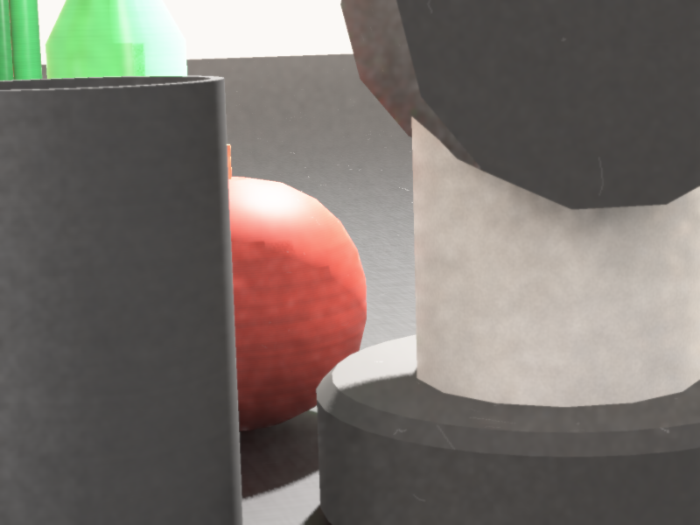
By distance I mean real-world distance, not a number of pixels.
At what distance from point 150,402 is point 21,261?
40 mm

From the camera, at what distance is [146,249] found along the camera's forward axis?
0.306 meters

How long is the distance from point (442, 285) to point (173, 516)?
3.12 inches

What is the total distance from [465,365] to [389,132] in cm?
124.7

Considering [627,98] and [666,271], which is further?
[666,271]

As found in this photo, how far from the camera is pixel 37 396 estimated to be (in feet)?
1.005

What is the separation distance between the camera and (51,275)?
0.990 ft

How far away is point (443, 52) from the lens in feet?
0.966

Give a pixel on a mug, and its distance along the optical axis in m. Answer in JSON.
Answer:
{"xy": [116, 304], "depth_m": 0.305}

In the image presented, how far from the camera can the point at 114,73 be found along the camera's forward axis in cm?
61.3

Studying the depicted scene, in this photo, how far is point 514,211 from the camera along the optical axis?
12.65 inches

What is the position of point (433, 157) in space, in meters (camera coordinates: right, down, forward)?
(0.019, -0.024, 0.334)

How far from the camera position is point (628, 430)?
30.6cm

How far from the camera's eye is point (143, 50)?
2.020 feet

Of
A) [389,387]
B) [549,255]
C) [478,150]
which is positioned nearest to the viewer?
[478,150]

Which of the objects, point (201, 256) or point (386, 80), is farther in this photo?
point (386, 80)

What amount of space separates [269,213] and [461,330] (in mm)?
99

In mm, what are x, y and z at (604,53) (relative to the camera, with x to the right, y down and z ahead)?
(52, -42, 298)
